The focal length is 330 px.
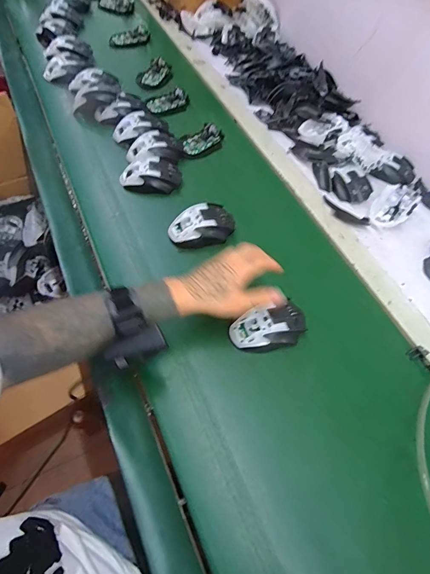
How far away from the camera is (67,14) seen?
943 millimetres

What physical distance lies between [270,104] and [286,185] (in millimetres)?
274

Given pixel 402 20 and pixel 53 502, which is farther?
pixel 402 20

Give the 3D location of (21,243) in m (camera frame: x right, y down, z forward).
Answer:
(-0.424, -0.095, 0.732)

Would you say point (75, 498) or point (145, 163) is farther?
point (145, 163)

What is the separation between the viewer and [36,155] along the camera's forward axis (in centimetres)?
66.3

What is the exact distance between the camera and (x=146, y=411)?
0.43 m

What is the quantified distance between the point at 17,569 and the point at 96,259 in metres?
0.41

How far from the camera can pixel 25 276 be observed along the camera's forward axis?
2.355 feet

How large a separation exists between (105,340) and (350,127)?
71.8cm

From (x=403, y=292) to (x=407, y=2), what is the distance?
567 mm

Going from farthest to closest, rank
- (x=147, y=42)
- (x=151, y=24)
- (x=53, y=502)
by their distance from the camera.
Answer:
(x=151, y=24) > (x=147, y=42) > (x=53, y=502)

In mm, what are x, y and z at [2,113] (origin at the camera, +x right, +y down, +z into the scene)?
(-450, -367, 705)

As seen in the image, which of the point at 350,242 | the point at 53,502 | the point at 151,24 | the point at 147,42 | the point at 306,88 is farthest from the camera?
the point at 151,24

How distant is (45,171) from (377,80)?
2.443ft

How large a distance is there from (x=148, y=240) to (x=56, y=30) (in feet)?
2.34

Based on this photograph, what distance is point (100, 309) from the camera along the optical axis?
38.3 cm

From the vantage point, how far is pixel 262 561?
0.37 metres

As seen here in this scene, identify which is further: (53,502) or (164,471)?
(53,502)

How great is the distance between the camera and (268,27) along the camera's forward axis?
943 millimetres

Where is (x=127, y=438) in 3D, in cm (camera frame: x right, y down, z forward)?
(-10.9, 18.8, 41.5)

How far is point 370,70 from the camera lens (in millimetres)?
761

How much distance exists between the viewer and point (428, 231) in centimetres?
65.4
